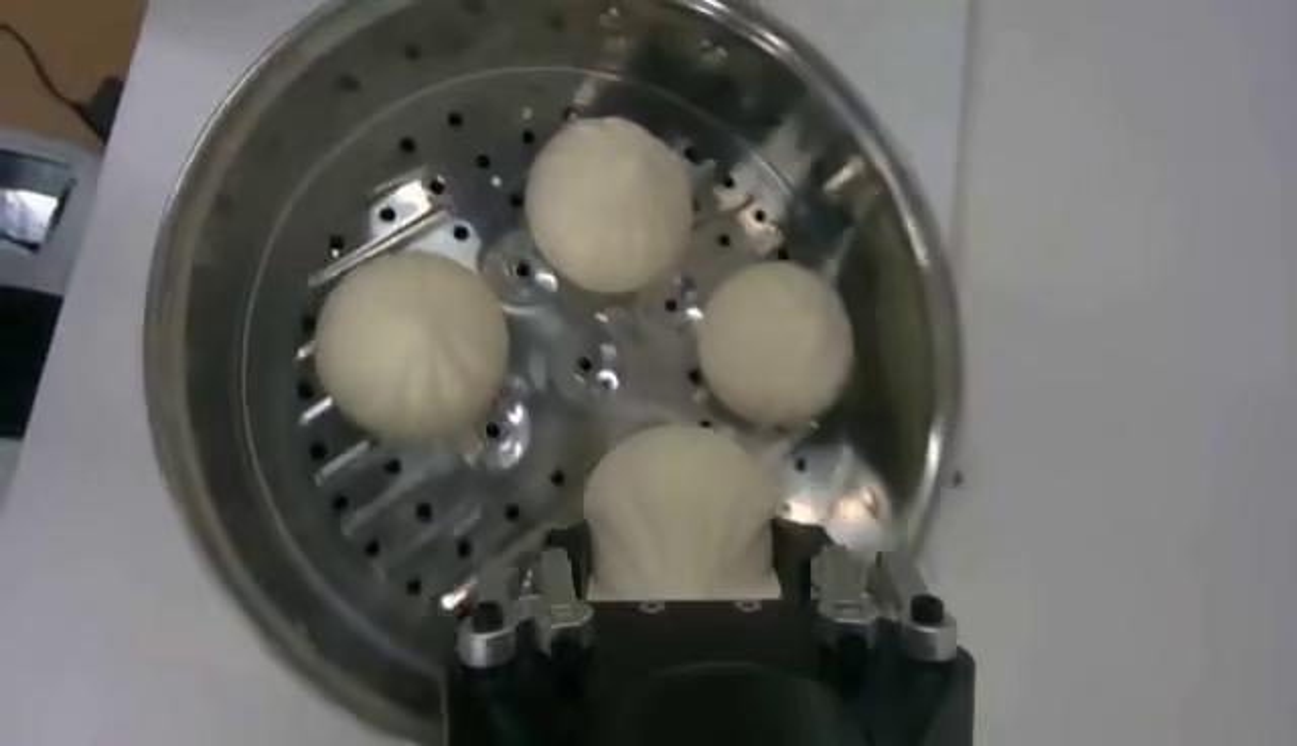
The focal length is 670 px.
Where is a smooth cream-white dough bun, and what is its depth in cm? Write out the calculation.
Pixel: (611, 189)
Edge pixels: (608, 118), (608, 292)
Apparent size = 292 - 118 = 174 px
Physical size ≈ 7.2 cm
Distance = focal length × physical size / apparent size = 670 × 7.2 / 174 = 27.7 cm
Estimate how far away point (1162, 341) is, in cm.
57.0
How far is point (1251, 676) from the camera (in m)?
0.564
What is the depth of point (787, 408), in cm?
30.3
